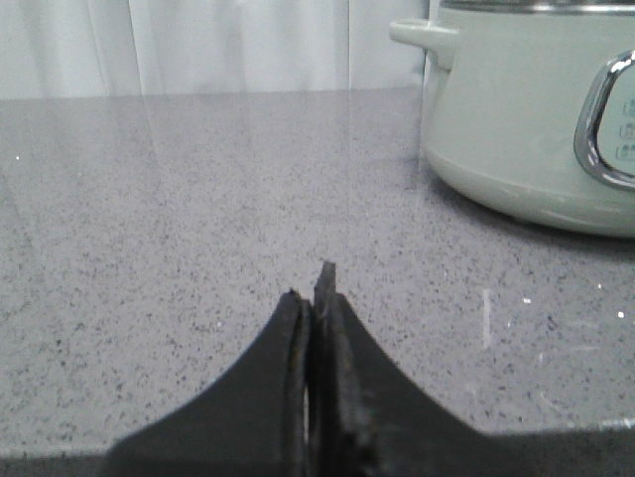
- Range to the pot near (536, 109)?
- Around 27.7 centimetres.
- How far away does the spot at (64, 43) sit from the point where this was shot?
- Around 72.1 centimetres.
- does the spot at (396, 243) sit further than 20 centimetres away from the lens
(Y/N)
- Y.
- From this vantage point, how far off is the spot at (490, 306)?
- Around 24.9 centimetres.
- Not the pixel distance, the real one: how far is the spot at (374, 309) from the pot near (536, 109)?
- Around 14.6 centimetres.
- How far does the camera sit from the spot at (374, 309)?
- Around 25.0 centimetres.
